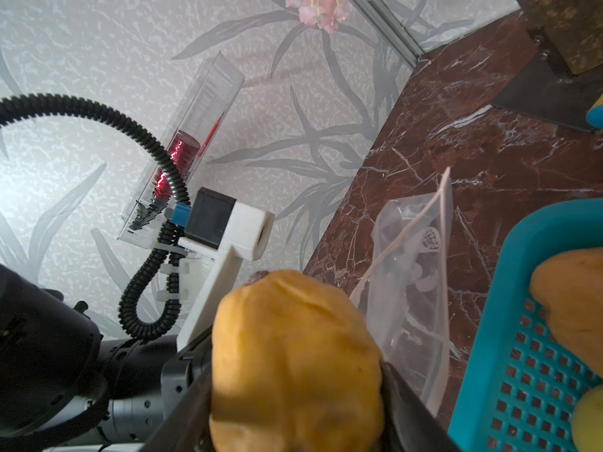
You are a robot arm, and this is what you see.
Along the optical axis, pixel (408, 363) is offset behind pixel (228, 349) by four inches.
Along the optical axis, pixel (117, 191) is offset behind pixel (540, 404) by fourteen inches.
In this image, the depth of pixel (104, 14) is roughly eighteen inches.
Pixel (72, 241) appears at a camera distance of twenty-one inches.
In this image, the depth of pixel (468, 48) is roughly nineteen inches.
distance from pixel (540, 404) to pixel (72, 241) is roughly twenty-nine inches
